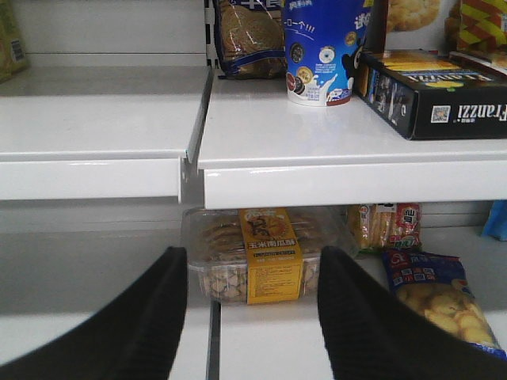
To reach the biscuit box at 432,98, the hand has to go right.
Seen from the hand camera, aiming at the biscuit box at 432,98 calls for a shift up.
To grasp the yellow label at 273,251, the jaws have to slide right.
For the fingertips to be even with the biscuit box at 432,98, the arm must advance 7.4 inches.
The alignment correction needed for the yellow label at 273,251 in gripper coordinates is 1.2 inches to the right and 7.9 inches down.
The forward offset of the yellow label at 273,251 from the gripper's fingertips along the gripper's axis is 13.3 inches.
